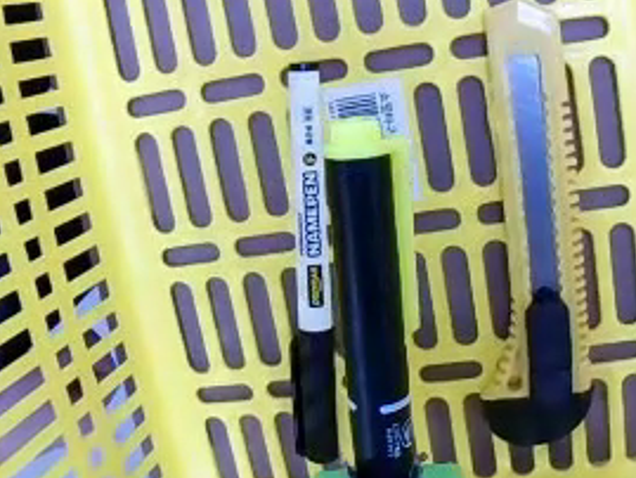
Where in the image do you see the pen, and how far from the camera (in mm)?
(374, 422), 129 mm

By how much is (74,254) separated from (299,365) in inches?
3.43

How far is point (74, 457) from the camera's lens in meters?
0.27

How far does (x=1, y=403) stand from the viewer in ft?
0.79

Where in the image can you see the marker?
(310, 266)

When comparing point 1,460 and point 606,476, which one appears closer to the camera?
point 1,460

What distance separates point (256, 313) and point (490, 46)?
0.13 metres

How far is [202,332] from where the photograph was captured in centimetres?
31.4

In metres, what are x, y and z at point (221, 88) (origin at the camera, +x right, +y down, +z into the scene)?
(-0.033, -0.052, 0.289)

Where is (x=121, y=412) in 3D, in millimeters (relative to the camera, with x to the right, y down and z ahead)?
(-72, 62, 300)

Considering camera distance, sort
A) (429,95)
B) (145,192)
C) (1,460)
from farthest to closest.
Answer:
1. (145,192)
2. (429,95)
3. (1,460)

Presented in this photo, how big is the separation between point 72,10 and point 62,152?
5.1 cm

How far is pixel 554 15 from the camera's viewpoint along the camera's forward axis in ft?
0.82

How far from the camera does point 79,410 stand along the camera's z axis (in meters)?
0.28

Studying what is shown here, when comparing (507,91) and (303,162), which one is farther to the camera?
(303,162)

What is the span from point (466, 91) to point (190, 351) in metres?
0.14

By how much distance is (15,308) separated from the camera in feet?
0.83

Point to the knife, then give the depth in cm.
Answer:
(540, 242), 26.7 cm

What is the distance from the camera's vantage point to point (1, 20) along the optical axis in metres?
0.26

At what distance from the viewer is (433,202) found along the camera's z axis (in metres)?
0.28
